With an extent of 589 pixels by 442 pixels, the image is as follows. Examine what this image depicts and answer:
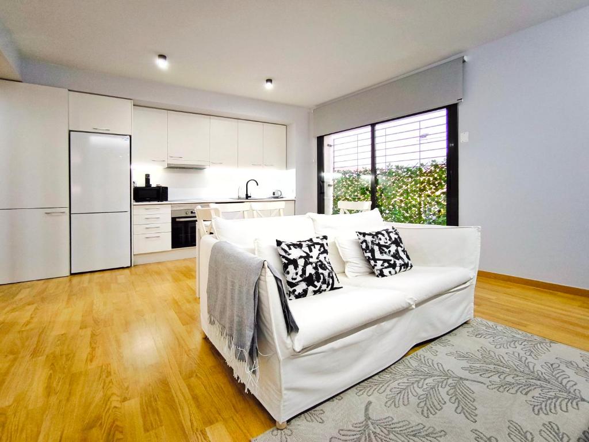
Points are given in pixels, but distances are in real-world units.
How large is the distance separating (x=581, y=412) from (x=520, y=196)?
247 centimetres

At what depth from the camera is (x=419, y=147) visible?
13.7ft

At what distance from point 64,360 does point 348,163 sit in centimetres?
454

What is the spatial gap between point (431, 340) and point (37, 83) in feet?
16.5

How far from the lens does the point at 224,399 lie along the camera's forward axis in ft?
5.07

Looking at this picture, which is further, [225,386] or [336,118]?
[336,118]

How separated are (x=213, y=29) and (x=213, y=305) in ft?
8.89

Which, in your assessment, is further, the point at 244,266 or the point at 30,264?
the point at 30,264

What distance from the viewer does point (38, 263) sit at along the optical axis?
12.2 feet

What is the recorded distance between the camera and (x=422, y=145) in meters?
4.15

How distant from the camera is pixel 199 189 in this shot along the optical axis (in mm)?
5449

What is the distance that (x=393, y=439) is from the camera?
4.19ft

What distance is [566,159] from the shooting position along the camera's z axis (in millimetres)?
2996

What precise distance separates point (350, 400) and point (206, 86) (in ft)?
14.9

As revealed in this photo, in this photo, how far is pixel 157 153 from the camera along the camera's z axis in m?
4.71

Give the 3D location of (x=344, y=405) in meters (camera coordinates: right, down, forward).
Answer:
(0.24, 0.88, 1.47)

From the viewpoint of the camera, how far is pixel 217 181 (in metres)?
5.62

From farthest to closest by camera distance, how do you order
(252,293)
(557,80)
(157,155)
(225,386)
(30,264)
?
(157,155) → (30,264) → (557,80) → (225,386) → (252,293)

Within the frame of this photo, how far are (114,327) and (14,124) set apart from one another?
9.40 ft

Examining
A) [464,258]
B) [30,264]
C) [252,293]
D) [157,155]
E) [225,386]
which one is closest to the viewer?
[252,293]

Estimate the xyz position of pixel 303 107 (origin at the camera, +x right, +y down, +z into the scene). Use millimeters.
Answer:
(169, -2149, 5875)

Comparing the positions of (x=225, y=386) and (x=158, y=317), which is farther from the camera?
(x=158, y=317)

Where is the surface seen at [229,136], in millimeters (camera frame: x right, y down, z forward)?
(-1116, -1453, 5328)
